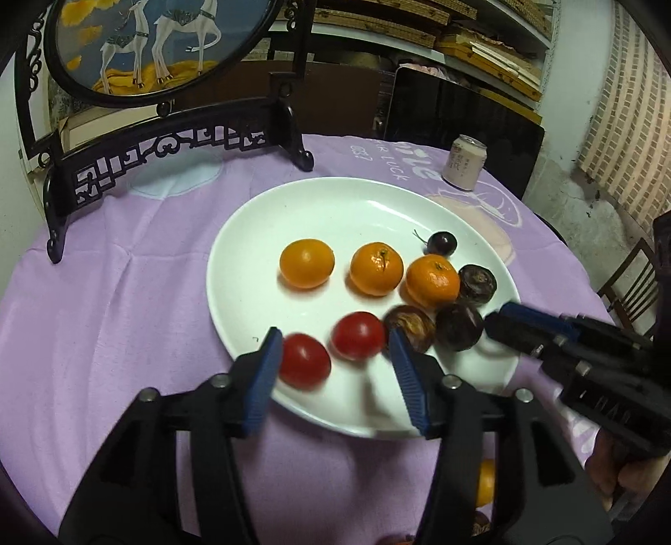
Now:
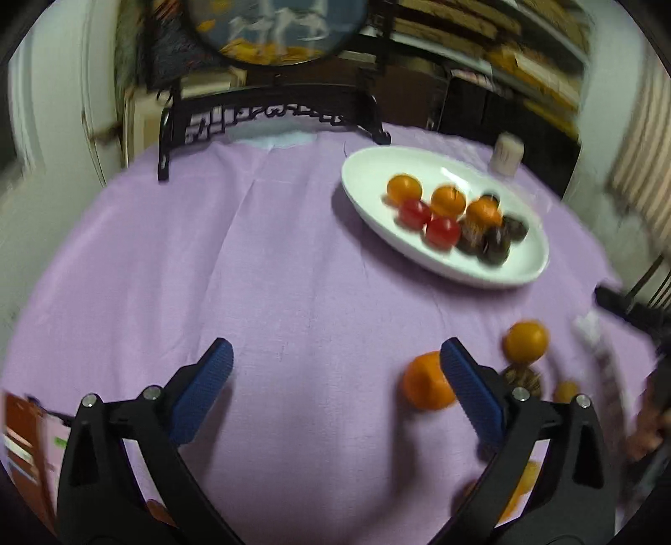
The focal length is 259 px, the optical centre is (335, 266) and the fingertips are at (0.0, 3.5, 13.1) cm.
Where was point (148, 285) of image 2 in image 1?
[47, 418]
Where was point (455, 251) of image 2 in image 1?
[380, 359]
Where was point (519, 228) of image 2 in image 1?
[484, 283]
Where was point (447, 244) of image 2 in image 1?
[363, 359]
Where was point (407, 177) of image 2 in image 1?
[309, 245]
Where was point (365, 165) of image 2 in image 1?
[260, 220]
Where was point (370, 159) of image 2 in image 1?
[269, 207]
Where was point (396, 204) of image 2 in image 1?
[293, 287]
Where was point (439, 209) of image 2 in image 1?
[361, 285]
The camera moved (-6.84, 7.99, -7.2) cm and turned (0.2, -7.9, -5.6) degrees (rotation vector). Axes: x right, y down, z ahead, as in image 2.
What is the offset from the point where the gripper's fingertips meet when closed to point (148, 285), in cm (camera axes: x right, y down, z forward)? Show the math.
Same point in image 1: (47, 418)
Lens distortion: too large to triangulate
Estimated depth ~ 16.7 cm
Right of the camera ~ -15.0 cm
Down from the camera ~ 1.5 cm
From the fingertips = (right, down, depth) - fingertips = (-15.0, 1.5, 16.7) - (0.0, 3.5, 13.1) = (-15.0, -2.0, 3.6) cm
Is that point where the fingertips would close? no
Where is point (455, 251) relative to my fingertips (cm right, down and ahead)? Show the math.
Same point in image 1: (380, 359)
Lens distortion: small
Corrected for the turn = (380, 359) rotated by (-0.2, 7.9, 5.6) degrees = (408, 369)
Parallax in y = 369 - 251 = 118 px
Pixels from centre = 369 - 266 = 103 px
Depth = (focal length * move down - pixels from centre * move ahead) / parallax = (259 * 7.99 - 103 * (-7.2)) / 118 = (2069.41 - (-741.6)) / 118 = 2811.01 / 118 = 23.8 cm
Right of the camera ~ 11.9 cm
Down from the camera ~ -1.4 cm
From the fingertips = (right, down, depth) - fingertips = (11.9, -1.4, 23.8) - (0.0, 3.5, 13.1) = (11.9, -4.9, 10.7) cm
Is that point where the fingertips would close? no
